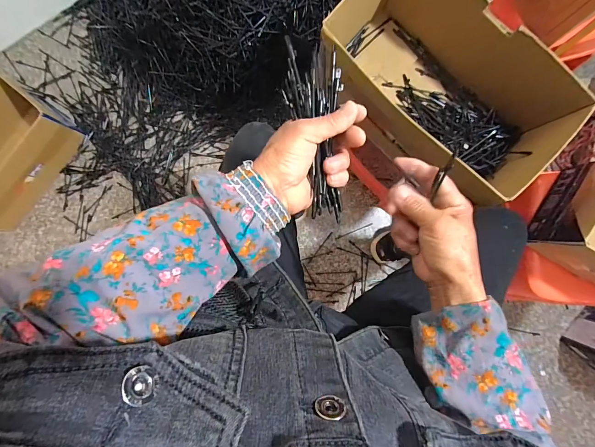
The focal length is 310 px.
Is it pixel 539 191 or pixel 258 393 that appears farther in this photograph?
pixel 539 191

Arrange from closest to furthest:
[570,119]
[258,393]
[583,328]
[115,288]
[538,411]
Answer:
[258,393] → [115,288] → [538,411] → [570,119] → [583,328]

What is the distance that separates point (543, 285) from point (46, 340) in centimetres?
75.7

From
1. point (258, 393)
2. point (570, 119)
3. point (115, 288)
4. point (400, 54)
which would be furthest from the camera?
point (400, 54)

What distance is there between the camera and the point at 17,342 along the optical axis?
0.186 metres

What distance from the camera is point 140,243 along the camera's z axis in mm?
232

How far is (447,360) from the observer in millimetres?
296

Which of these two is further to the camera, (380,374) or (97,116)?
(97,116)

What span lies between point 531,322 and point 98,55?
1475mm

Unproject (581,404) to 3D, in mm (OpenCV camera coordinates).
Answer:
(793, 504, 876)

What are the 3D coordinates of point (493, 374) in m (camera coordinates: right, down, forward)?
(0.176, 0.136, 0.282)

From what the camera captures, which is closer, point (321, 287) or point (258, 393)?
point (258, 393)

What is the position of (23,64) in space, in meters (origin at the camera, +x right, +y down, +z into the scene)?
(-0.817, -0.474, 0.936)

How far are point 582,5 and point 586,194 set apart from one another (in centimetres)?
29.9

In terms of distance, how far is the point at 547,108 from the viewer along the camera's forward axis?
491 millimetres

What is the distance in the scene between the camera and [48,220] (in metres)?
0.927

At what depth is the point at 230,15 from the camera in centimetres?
74.0

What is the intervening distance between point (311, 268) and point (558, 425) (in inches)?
32.80

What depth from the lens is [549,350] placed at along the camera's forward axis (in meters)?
0.889

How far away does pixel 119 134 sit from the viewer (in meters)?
0.924

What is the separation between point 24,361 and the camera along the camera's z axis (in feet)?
0.403

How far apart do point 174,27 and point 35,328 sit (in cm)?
81.5

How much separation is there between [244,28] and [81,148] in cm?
58.5
